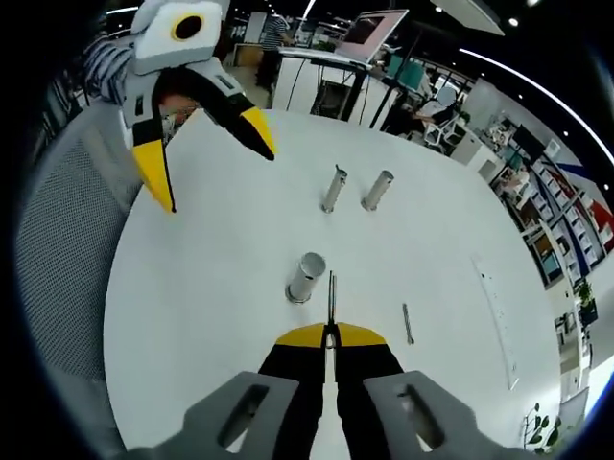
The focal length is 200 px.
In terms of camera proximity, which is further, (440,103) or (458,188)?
(440,103)

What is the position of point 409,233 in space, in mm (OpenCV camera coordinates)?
(143, -1, 302)

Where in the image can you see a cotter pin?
(331, 296)

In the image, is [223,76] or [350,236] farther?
[350,236]

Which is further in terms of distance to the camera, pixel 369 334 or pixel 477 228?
pixel 477 228

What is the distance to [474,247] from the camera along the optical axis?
13.65 inches

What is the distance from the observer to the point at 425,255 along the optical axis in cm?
28.4

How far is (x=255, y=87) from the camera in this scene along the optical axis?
245.9 centimetres

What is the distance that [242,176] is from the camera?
273mm

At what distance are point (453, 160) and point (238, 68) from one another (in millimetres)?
4731

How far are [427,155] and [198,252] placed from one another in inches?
26.47

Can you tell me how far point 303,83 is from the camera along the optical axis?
145.7 cm

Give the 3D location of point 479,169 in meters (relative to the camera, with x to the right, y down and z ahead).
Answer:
(2.653, -1.081, 2.460)

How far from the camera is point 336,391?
14.8 centimetres

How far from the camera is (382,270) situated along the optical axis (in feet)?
0.804

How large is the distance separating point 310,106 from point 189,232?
186.0 centimetres

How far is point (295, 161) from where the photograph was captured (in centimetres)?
32.6

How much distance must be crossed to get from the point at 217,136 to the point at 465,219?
57.9cm
